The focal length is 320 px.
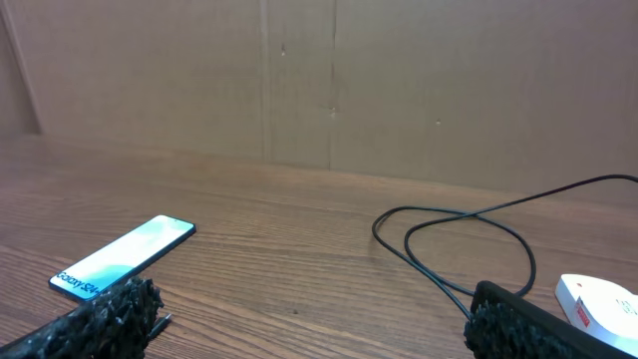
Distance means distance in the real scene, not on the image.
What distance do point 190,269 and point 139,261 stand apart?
63 millimetres

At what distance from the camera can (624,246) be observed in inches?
16.66

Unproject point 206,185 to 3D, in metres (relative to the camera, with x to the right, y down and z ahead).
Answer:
(-0.200, 0.015, 0.592)

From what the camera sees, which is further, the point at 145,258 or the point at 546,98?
the point at 546,98

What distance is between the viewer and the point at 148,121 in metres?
0.763

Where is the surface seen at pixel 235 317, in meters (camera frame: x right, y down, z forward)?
(-0.080, 0.139, 0.321)

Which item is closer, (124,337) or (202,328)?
(124,337)

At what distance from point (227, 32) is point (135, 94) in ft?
0.954

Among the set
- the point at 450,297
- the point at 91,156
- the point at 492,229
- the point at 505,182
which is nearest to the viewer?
the point at 450,297

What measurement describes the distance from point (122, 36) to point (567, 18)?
83.0 centimetres

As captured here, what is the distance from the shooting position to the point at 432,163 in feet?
1.957

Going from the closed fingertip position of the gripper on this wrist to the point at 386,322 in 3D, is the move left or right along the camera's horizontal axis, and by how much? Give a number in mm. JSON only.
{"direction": "right", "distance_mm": 69}

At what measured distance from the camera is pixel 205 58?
663mm

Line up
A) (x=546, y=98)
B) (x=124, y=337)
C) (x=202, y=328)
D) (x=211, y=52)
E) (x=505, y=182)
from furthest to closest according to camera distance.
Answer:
1. (x=211, y=52)
2. (x=505, y=182)
3. (x=546, y=98)
4. (x=202, y=328)
5. (x=124, y=337)

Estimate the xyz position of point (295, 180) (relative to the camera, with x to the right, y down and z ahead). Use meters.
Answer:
(-0.038, 0.006, 0.615)

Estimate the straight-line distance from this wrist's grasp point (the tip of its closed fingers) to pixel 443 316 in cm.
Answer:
28.0

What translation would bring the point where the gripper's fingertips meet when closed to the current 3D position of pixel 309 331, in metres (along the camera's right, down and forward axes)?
(-0.006, 0.111, 0.211)

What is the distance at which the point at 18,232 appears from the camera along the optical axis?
45.6 centimetres

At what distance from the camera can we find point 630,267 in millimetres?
386

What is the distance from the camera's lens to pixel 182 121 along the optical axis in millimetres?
733

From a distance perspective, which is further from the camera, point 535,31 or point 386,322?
point 535,31

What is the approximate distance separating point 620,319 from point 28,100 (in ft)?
4.026

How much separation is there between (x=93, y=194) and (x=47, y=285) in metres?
0.240

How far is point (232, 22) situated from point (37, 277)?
1.675 feet

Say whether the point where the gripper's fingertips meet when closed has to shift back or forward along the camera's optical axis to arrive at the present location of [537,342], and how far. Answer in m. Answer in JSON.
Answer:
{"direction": "back", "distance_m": 0.027}

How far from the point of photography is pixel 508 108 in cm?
52.7

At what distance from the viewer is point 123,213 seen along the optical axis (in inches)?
19.82
